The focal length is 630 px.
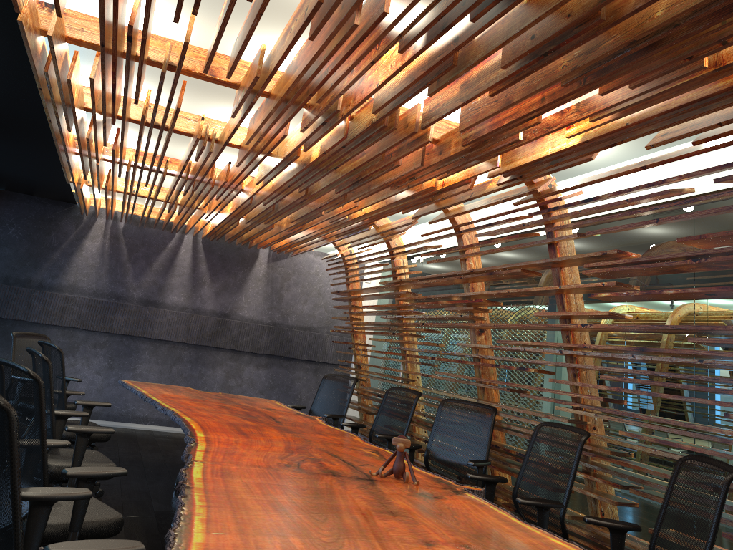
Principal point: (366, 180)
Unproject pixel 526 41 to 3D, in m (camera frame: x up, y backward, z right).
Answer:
(0.64, -2.90, 0.74)

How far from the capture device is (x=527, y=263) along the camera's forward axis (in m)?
4.96

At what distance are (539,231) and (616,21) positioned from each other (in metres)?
4.71

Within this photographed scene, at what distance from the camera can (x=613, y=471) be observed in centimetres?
418

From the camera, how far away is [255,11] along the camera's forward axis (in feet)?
9.81

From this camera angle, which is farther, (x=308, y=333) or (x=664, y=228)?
(x=308, y=333)

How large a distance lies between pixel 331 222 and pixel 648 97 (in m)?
4.62

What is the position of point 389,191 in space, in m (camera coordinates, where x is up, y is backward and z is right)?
(-0.10, -5.80, 0.21)

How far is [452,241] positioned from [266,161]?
3.73 m

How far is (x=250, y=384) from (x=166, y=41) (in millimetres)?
7175

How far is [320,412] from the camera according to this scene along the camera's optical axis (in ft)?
24.3

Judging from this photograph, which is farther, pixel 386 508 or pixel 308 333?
pixel 308 333

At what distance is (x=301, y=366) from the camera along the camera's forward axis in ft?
33.7

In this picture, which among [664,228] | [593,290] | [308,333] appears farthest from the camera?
[308,333]

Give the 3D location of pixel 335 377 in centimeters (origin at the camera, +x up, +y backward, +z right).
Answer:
(-238, -758, -38)

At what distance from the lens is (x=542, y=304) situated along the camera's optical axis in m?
6.70

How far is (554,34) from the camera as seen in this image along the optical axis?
107 inches

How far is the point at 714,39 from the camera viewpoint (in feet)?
8.53

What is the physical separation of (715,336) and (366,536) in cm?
350

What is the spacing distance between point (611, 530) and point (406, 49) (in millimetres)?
2773

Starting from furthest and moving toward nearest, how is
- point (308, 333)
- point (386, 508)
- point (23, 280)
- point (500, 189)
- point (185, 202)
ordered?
point (308, 333) → point (23, 280) → point (185, 202) → point (500, 189) → point (386, 508)

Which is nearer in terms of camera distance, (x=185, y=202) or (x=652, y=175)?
(x=652, y=175)

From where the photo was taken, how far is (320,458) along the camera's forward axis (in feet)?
13.1
